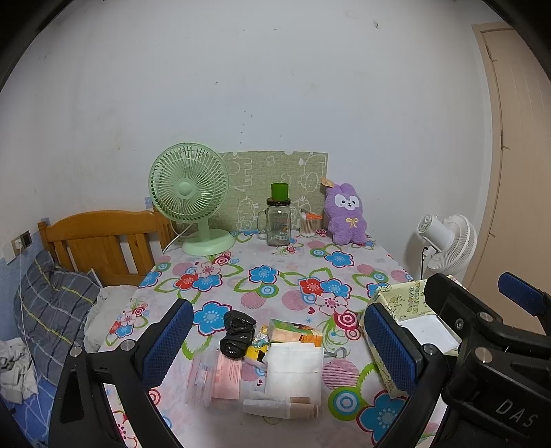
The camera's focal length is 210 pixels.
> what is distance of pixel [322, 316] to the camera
38.2cm from the camera.
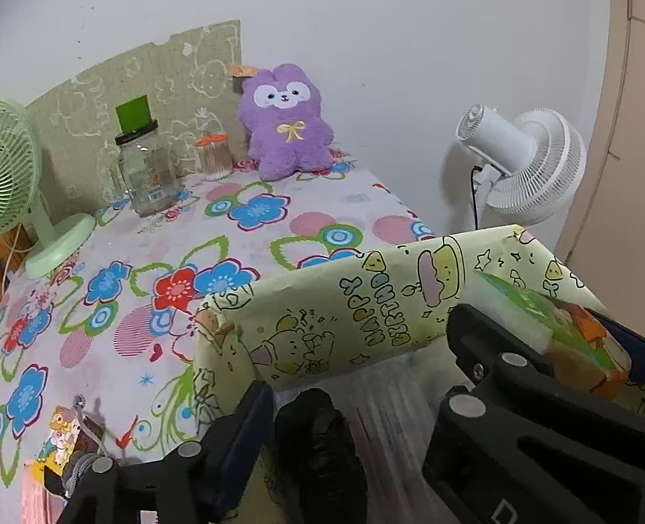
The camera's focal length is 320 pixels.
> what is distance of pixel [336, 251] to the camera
32.8cm from the camera.
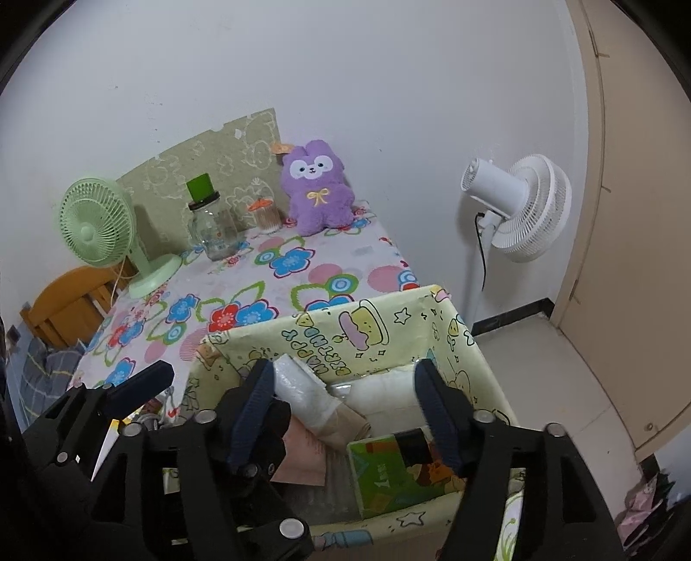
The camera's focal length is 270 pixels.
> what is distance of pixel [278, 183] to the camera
59.7cm from the camera.
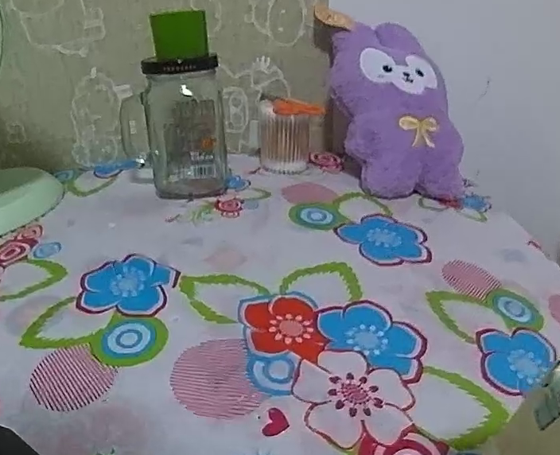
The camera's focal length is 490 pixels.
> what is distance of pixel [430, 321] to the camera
32.3cm from the camera.
